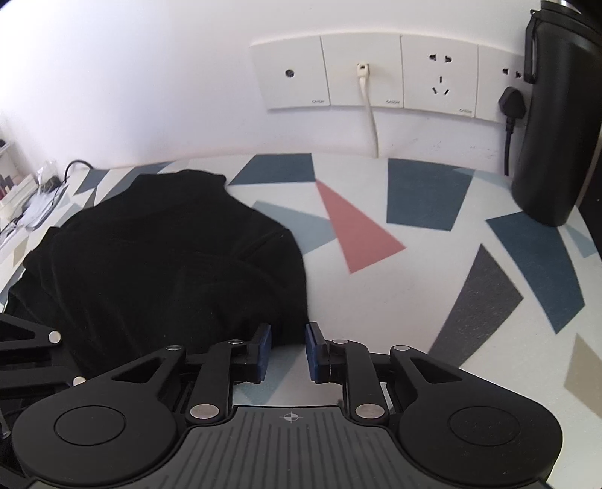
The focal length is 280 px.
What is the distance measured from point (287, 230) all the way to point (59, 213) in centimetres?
54.6

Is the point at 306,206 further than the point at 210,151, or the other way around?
the point at 210,151

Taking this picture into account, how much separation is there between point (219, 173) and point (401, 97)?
9.93 inches

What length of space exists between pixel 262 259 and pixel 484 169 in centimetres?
29.5

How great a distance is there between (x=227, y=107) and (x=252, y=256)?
0.795 ft

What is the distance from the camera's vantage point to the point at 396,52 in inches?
8.71

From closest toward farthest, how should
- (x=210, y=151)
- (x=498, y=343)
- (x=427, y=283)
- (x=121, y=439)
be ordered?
(x=121, y=439)
(x=498, y=343)
(x=427, y=283)
(x=210, y=151)

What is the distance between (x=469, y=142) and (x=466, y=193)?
0.078 metres

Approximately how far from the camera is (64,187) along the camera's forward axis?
1.788 ft

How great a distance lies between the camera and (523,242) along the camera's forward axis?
195 millimetres

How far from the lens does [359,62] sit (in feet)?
0.802

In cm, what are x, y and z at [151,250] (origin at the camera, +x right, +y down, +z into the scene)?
(-14.2, -1.2, 27.3)

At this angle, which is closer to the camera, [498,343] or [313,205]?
[498,343]

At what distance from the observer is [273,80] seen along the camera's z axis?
0.964 ft

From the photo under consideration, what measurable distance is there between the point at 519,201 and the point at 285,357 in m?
0.283

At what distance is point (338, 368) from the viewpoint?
89 millimetres

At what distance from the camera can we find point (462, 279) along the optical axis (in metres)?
0.189

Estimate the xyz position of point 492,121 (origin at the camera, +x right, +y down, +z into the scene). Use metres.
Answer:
(0.237, -0.161, 0.230)

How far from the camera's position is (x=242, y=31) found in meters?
0.253

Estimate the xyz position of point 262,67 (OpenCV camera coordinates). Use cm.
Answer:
(-3.0, -23.7, 28.4)

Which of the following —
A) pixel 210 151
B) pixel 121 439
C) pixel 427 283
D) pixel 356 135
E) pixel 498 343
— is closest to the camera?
pixel 121 439

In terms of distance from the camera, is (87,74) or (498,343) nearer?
(498,343)

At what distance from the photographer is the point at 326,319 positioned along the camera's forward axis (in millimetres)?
195
